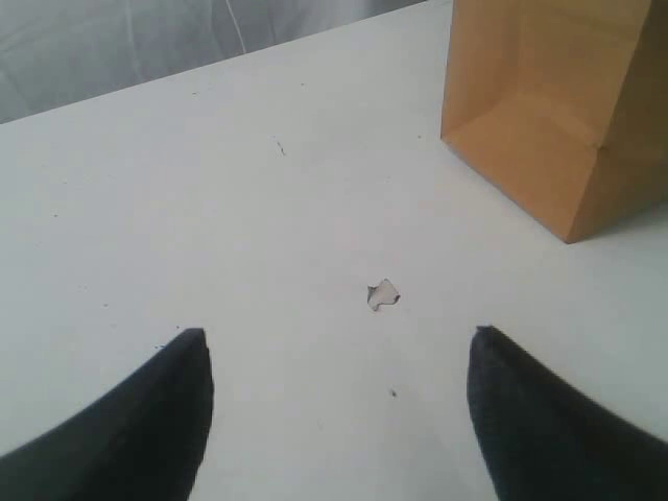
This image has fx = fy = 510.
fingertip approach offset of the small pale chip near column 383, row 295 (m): 0.188
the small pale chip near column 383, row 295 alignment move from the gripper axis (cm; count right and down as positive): 3.1, 8.3
